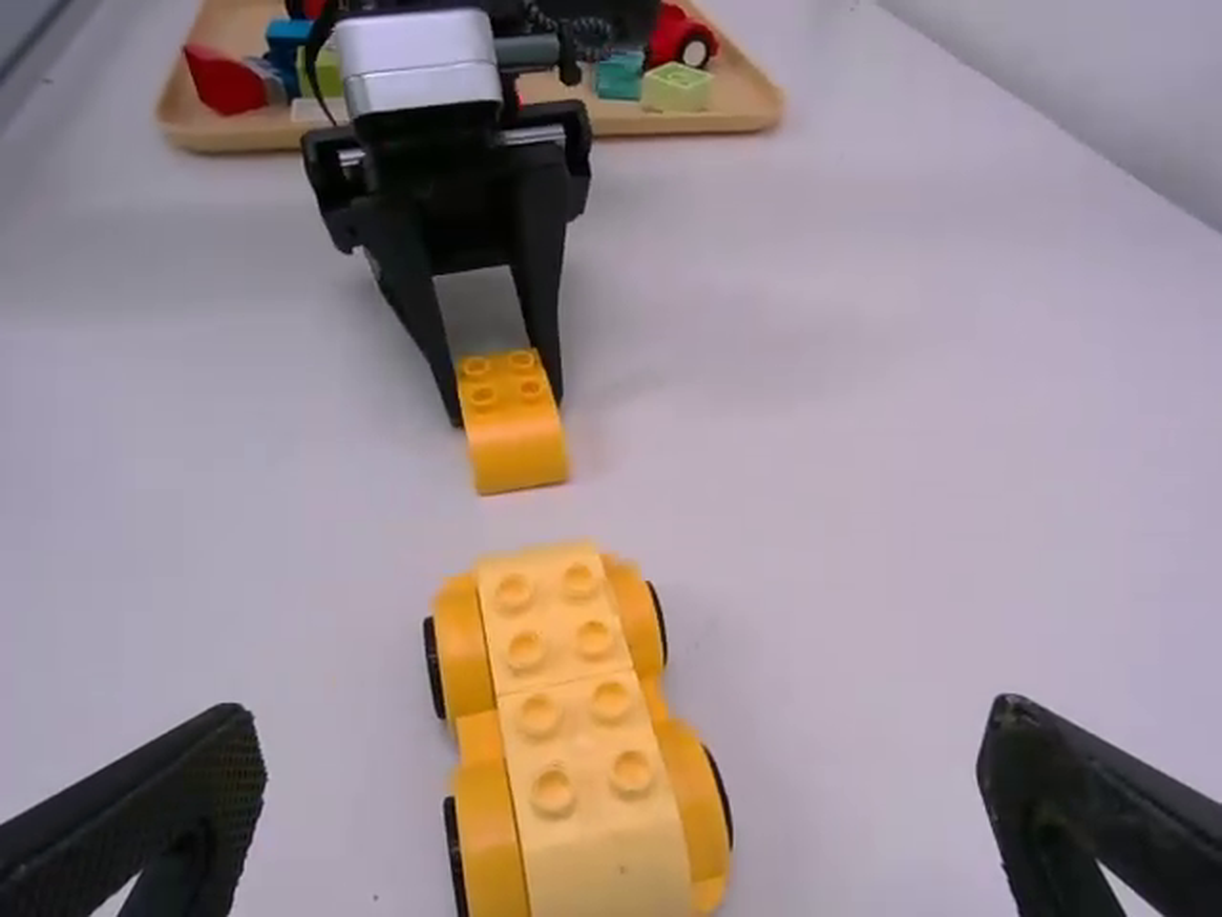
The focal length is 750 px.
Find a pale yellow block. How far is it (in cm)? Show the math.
Position in the image: (596, 810)
Edge pixels: (516, 816), (673, 790)
Size in pixels = √((673 - 516)² + (816 - 790)²) = 159 px
Real size ≈ 3.2 cm
Distance from the camera = focal length × real size / size in pixels = 750 × 3.2 / 159 = 15.1 cm
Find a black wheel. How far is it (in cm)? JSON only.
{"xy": [430, 629], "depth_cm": 19.4}
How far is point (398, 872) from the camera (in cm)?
17.4
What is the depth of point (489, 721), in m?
0.17
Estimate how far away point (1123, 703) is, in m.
0.21
